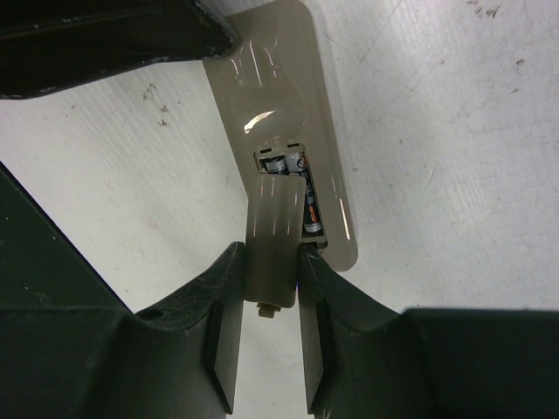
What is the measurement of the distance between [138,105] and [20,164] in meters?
0.097

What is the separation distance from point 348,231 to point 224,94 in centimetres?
8.7

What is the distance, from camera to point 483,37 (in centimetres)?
13.6

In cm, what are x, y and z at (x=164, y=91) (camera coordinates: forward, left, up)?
(17.1, 5.6, 5.8)

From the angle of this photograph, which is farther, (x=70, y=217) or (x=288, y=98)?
(x=70, y=217)

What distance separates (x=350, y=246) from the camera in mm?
175

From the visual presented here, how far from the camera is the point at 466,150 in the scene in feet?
0.520

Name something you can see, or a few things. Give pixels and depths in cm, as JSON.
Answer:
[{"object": "tan battery cover", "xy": [272, 227], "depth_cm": 14.0}]

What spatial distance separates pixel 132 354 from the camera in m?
0.040

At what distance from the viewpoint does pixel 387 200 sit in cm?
17.8

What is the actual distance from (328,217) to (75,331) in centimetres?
14.0

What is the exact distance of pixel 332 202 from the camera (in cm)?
16.3

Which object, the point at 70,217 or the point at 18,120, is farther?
the point at 70,217

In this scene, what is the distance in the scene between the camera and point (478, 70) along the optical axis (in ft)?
0.466

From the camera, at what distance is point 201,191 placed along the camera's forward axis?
19.6cm

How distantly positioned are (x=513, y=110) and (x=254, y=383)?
25.4cm

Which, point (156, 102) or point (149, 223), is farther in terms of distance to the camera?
point (149, 223)

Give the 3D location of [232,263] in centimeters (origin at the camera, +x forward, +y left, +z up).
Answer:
(11.6, 1.5, -1.8)
